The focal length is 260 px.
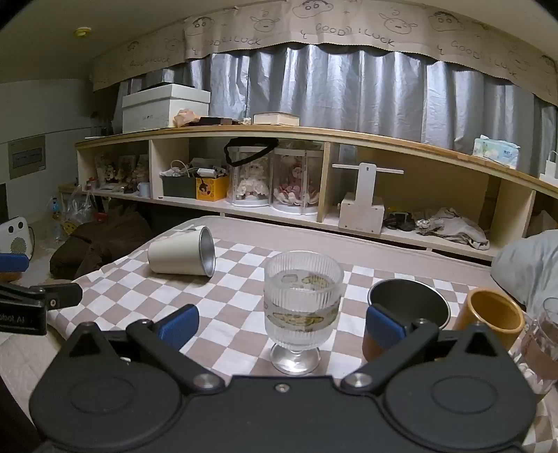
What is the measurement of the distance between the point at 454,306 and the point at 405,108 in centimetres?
80.3

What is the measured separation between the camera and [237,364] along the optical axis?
0.263 metres

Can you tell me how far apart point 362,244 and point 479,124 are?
2.458 ft

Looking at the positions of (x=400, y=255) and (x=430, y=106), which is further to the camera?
(x=430, y=106)

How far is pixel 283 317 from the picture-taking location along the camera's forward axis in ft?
0.707

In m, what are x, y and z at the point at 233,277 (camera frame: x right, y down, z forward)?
(-0.085, 0.061, 0.425)

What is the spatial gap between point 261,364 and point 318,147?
69.3cm

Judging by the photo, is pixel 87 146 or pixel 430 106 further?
pixel 87 146

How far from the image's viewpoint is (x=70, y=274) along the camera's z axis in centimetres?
77.4

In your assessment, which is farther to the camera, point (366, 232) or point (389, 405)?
point (366, 232)

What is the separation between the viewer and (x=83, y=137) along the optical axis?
5.667 feet

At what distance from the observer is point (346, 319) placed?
13.37 inches

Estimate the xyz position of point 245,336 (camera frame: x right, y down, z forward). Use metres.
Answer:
(-0.049, 0.119, 0.305)

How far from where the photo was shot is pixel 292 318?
0.212 meters

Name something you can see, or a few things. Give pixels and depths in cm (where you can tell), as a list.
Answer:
- orange cup (492,314): 19.6 cm
- ribbed stemmed glass (302,307)

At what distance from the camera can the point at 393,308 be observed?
0.246 meters

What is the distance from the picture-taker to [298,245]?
64.9 centimetres

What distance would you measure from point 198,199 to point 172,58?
32.90 inches
